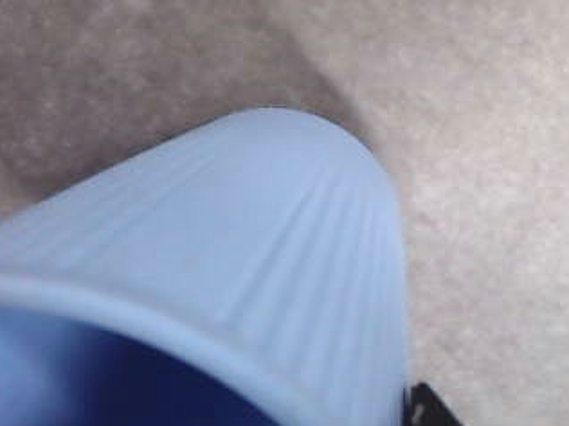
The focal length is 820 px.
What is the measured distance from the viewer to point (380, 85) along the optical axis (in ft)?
0.644

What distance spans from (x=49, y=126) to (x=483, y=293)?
4.54 inches

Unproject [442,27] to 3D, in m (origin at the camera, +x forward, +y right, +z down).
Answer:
(0.191, 0.037, -0.044)

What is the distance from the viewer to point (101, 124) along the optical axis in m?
0.208

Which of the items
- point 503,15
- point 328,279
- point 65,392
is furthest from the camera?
point 503,15

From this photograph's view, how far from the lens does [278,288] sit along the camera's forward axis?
0.302ft

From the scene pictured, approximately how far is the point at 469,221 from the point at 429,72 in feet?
0.128

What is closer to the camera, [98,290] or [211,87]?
[98,290]

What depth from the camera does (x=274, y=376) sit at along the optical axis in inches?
3.05

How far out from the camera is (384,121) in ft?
0.651

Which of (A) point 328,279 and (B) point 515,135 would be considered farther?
(B) point 515,135

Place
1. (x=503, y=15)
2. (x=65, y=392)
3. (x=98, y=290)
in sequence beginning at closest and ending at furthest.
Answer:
(x=98, y=290)
(x=65, y=392)
(x=503, y=15)

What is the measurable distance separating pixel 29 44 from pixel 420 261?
4.23 inches

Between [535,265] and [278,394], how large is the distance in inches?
5.56

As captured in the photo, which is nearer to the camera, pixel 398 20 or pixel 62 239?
pixel 62 239

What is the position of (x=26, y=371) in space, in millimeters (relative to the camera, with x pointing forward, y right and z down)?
(127, -38, 23)

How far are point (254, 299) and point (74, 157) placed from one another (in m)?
0.135

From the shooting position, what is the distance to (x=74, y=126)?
20.9cm

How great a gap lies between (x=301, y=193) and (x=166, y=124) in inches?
3.26

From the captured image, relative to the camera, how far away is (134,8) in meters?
0.199

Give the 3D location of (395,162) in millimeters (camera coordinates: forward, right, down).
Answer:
(201, 27, -13)

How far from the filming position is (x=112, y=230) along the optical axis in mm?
95

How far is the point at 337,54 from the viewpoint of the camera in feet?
0.642
